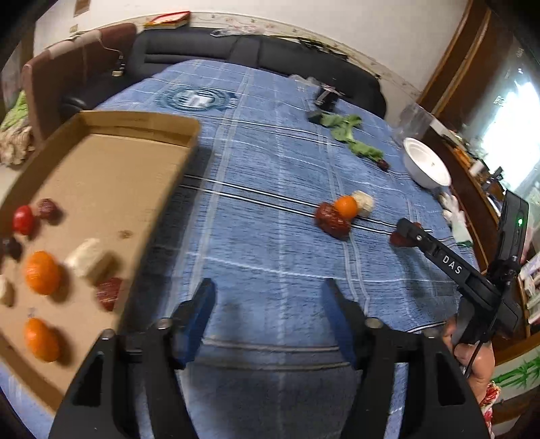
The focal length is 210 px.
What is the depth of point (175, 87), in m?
0.325
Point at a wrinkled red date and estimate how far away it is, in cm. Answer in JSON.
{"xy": [329, 218], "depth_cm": 20.2}
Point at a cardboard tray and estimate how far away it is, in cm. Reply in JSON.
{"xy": [111, 168], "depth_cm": 17.6}
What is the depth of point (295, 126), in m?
0.330
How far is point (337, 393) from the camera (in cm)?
12.0
